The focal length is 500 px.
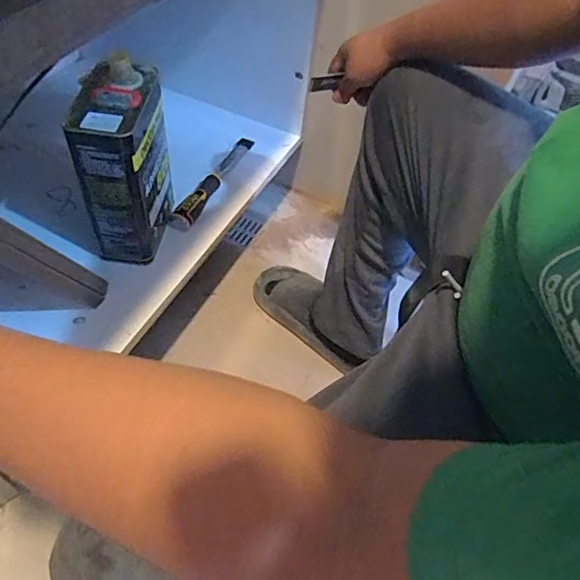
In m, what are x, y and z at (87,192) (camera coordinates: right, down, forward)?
(-0.283, -0.137, 0.694)

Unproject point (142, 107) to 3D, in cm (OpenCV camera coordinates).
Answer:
(-19.6, -24.3, 66.2)

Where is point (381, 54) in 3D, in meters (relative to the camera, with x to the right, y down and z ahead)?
(0.110, -0.281, 0.593)

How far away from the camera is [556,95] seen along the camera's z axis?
2.229 feet

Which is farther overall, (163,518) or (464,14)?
(464,14)

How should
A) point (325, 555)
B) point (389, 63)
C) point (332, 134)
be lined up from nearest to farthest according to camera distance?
point (325, 555), point (389, 63), point (332, 134)

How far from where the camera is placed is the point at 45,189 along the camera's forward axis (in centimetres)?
90.7

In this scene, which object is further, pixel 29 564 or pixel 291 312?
pixel 291 312

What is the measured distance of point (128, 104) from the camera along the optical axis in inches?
26.23

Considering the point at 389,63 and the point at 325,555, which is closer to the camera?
the point at 325,555

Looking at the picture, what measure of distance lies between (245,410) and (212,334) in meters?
0.724

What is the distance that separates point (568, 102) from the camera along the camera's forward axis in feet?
2.232

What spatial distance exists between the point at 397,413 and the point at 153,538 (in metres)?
0.182

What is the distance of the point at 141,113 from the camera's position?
654mm

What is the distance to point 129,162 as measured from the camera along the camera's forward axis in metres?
0.660

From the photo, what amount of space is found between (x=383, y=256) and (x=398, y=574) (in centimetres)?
58.5

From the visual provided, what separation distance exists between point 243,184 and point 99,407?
77.4cm

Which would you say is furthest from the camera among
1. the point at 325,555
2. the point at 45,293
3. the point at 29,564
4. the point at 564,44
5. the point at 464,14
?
the point at 45,293

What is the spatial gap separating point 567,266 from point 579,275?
0.043 feet

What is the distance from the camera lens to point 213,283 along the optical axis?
1.019 meters

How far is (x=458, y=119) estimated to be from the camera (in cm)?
54.3

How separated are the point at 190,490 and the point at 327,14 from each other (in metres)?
0.917

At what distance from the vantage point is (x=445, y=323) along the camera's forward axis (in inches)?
15.37
